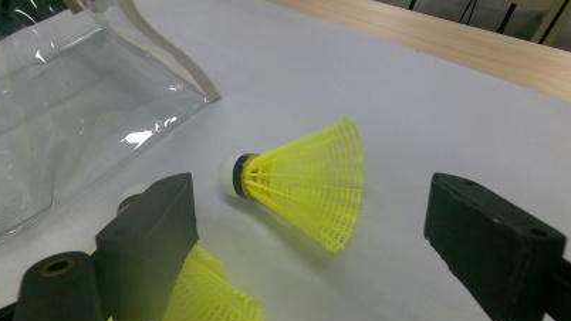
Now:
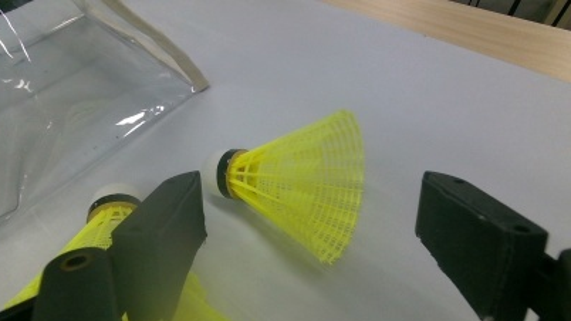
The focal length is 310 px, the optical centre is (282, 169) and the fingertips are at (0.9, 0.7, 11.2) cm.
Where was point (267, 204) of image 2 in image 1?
[279, 202]
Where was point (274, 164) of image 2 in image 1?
[285, 166]
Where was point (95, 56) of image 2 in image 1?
[113, 68]
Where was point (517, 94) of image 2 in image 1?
[503, 105]
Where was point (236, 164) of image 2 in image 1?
[250, 166]
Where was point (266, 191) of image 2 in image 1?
[278, 191]
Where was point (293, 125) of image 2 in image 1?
[299, 132]
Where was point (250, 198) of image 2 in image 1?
[263, 197]
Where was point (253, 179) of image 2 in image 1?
[266, 180]
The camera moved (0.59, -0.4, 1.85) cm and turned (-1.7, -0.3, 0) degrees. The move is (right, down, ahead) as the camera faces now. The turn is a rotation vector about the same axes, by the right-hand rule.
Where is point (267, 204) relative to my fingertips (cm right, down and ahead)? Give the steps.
Same point in image 1: (279, 202)
Lens distortion: small, but the shift is too small to rely on once the turn is undone
Depth ≈ 14.5 cm
Right of the camera = (x − centre x) × depth ÷ focal length = (267 − 282) × 14.5 ÷ 310 = -0.7 cm
Down from the camera = (y − centre y) × depth ÷ focal length = (204 − 169) × 14.5 ÷ 310 = 1.6 cm
From the fingertips = (right, down, depth) − fingertips = (-0.7, 1.6, 14.5) − (0.9, 0.7, 11.2) = (-1.6, 0.9, 3.3) cm
Between the fingers? no
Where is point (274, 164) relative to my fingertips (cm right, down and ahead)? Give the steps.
Same point in image 1: (285, 166)
Lens distortion: small
Corrected for the turn = (285, 166) rotated by (1.7, 0.3, 0) degrees = (287, 157)
Disparity in x = 287 − 274 = 13 px
Pixels from centre = 287 − 282 = 5 px
Depth = (focal length × move right − pixels from centre × move ahead) ÷ disparity = (310 × 0.59 − 5 × 1.85) ÷ 13 = (182.9 − 9.25) ÷ 13 = 173.65 ÷ 13 = 13.4 cm
Right of the camera = (x − centre x) × depth ÷ focal length = (274 − 282) × 13.4 ÷ 310 = -0.3 cm
Down from the camera = (y − centre y) × depth ÷ focal length = (164 − 169) × 13.4 ÷ 310 = -0.2 cm
From the fingertips = (right, down, depth) − fingertips = (-0.3, -0.2, 13.4) − (0.9, 0.7, 11.2) = (-1.2, -0.9, 2.2) cm
Between the fingers? no
